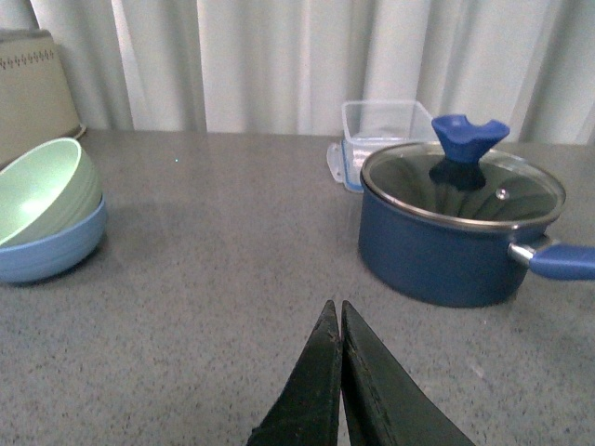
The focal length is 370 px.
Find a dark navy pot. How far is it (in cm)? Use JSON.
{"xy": [460, 228], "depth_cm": 26.5}
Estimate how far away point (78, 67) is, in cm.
67.8
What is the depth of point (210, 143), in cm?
67.2
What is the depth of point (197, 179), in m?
0.540
